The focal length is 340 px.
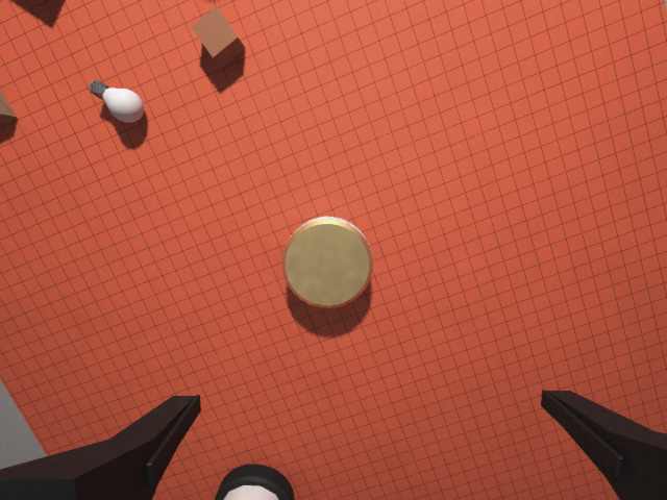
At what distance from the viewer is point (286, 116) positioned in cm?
32.1

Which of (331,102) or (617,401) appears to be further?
(617,401)

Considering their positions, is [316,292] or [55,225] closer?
[316,292]

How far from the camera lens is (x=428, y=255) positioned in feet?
1.125

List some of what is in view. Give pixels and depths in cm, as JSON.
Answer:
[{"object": "can", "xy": [327, 263], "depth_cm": 31.1}, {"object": "block", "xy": [218, 36], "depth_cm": 28.9}, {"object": "bulb", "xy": [119, 101], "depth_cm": 29.5}]

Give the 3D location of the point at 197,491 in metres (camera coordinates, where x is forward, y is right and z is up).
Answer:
(0.401, -0.160, -0.285)

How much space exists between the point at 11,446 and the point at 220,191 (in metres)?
1.917

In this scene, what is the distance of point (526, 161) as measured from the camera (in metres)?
0.324

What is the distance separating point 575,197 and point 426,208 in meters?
0.143

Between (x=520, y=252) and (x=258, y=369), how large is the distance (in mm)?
299

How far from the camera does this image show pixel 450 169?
0.327m

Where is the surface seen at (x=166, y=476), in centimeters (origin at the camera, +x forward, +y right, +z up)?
(39.8, -19.6, -26.6)

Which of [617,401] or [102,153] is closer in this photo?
[102,153]

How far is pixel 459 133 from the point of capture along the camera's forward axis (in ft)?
1.053

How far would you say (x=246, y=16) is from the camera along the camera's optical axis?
30.6cm

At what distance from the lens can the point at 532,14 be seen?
0.988 feet

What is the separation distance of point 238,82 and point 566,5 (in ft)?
0.986

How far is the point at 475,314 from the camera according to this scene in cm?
35.3
